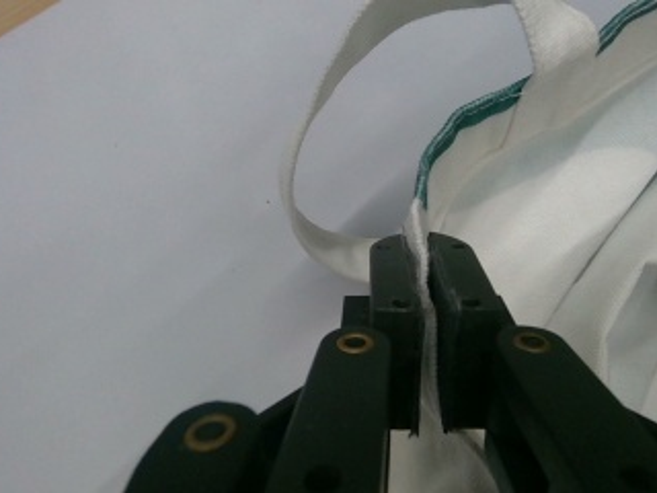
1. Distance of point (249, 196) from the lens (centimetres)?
21.7 cm
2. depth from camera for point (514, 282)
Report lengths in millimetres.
151 mm
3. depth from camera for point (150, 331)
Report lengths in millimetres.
197 mm
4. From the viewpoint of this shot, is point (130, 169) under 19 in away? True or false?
true
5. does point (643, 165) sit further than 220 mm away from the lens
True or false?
false
